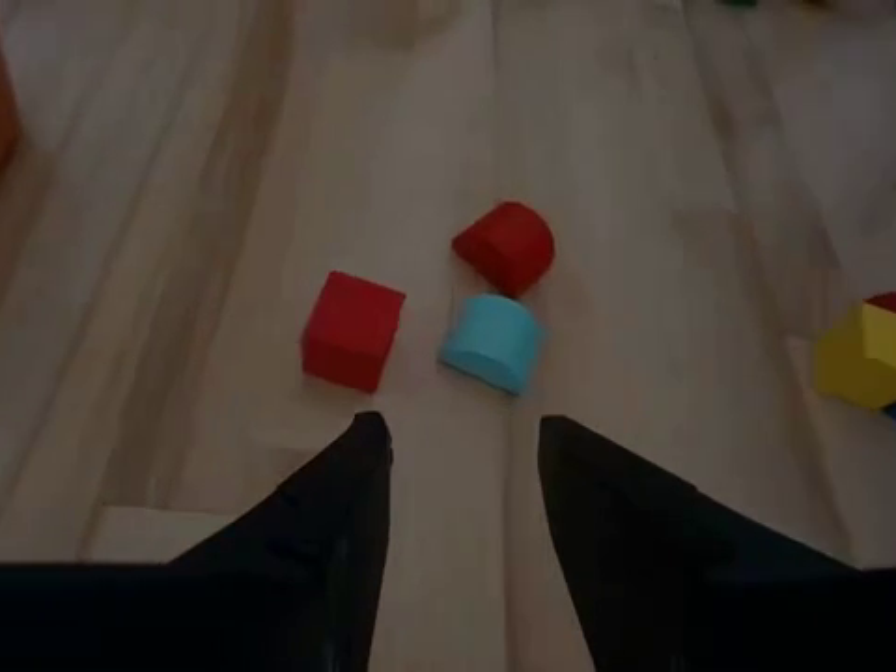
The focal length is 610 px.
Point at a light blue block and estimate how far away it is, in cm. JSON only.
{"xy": [491, 344], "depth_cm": 23.4}
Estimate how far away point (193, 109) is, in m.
0.298
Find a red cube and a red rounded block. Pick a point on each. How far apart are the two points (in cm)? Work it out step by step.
Red cube: at (353, 327), depth ≈ 21.4 cm
Red rounded block: at (506, 243), depth ≈ 25.9 cm
Difference across the image ≈ 7.1 cm
Depth difference = 25.9 − 21.4 = 4.5 cm
Total distance = √(difference across the image² + depth difference²) = √(7.1² + 4.5²) = 8.4 cm
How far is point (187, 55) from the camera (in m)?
0.317
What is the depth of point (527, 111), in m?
0.338
